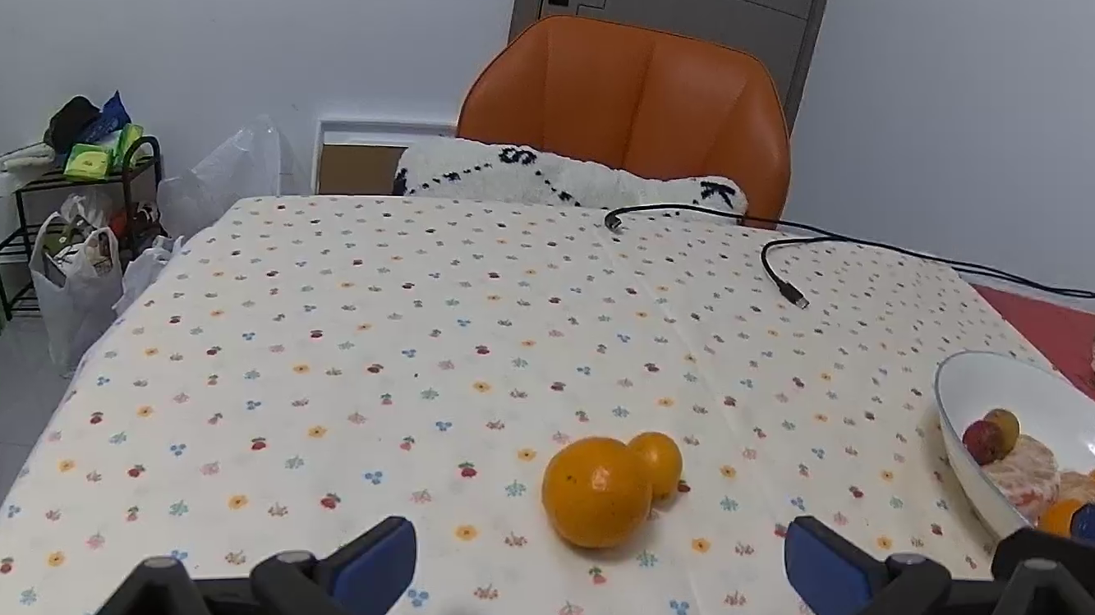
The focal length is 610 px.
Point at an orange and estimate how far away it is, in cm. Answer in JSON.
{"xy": [594, 484], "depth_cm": 20.3}
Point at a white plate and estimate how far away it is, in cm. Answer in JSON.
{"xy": [973, 383], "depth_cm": 32.6}
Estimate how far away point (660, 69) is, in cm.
83.0
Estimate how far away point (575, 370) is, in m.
0.308
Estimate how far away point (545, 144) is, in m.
0.852
